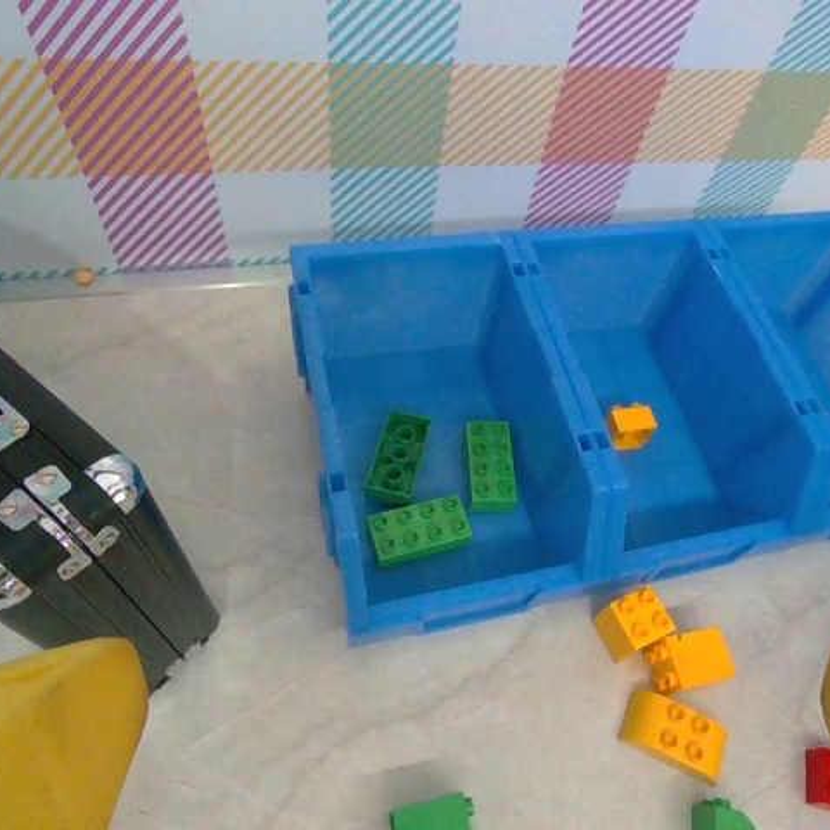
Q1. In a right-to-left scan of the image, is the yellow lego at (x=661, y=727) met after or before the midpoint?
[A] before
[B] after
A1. [A] before

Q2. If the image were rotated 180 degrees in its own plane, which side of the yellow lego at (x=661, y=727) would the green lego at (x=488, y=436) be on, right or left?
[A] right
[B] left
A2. [A] right

